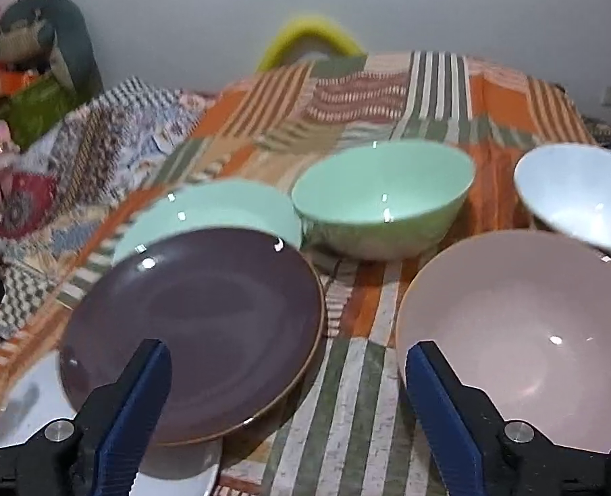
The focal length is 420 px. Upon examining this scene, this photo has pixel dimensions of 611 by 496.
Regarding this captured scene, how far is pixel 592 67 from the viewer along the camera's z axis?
50.01 inches

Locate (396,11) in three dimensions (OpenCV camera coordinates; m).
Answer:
(0.333, -0.840, 1.293)

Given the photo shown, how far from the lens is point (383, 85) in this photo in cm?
66.1

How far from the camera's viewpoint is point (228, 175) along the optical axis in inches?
19.08

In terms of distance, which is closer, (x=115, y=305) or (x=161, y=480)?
(x=161, y=480)

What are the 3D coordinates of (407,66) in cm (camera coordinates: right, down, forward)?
(18.9, -33.1, 69.8)

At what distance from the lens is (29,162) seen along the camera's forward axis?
836mm

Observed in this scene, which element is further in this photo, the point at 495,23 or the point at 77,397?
the point at 495,23

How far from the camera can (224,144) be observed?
660 millimetres

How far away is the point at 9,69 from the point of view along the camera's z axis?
4.225 feet

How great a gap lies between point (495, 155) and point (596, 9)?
1.44m

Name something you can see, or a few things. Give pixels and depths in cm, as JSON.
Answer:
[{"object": "patchwork bedspread", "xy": [365, 473], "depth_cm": 20.2}]

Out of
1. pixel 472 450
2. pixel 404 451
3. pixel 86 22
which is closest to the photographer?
pixel 472 450

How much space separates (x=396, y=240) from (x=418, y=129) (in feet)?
0.93

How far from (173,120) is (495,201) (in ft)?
2.38

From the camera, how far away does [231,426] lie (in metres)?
0.21

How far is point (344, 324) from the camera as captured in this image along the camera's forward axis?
0.27m

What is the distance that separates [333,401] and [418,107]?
502mm
